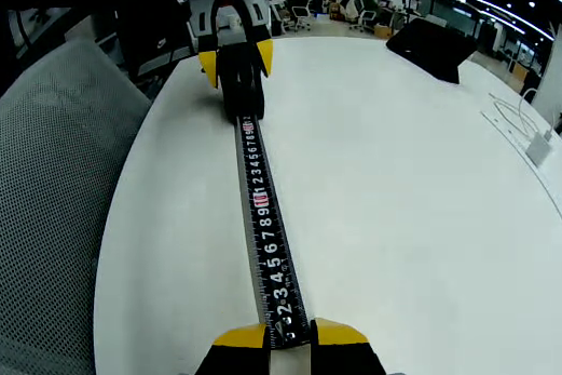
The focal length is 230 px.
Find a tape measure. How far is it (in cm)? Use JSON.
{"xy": [273, 275], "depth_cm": 13.7}
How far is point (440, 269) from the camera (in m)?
0.138
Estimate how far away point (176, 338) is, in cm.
12.3
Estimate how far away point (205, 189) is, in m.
0.192
